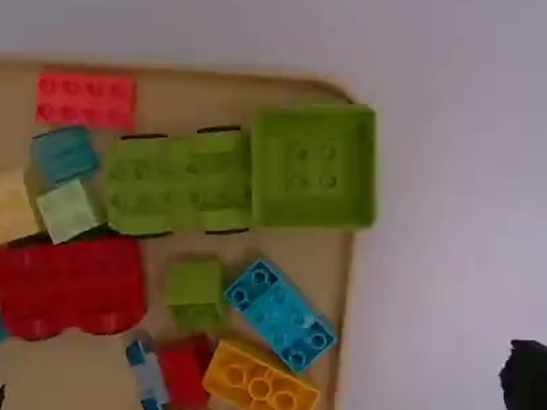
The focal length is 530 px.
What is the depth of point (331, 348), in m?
0.317
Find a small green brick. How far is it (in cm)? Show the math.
Position in the image: (195, 294)
Edge pixels: (197, 255), (197, 332)
Size in the image = 332 - 255 = 77 px
Real size ~ 4.5 cm
Distance from the camera = focal length * real size / size in the image = 530 * 4.5 / 77 = 31.0 cm
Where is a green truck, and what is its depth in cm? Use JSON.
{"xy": [177, 184], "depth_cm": 30.7}
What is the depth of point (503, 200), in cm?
30.1
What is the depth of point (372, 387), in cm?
31.7
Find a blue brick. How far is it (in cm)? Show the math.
Position in the image: (280, 314)
Edge pixels: (241, 272), (319, 356)
Size in the image = sqrt((319 - 241)**2 + (356 - 272)**2) = 115 px
Real size ~ 6.5 cm
Distance from the camera = focal length * real size / size in the image = 530 * 6.5 / 115 = 30.0 cm
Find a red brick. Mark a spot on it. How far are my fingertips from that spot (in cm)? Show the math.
Where the fingertips would meet: pixel (252, 372), depth ~ 9.5 cm
Red brick: pixel (87, 101), depth ~ 32.9 cm
Ahead = object depth - fingertip depth = 32.9 - 9.5 = 23.4 cm
Right of the fingertips ~ -10.2 cm
Down from the fingertips ~ -8.5 cm
Total distance = sqrt(ahead**2 + right**2 + down**2) = sqrt(23.4**2 + (-10.2)**2 + (-8.5)**2) = 26.9 cm
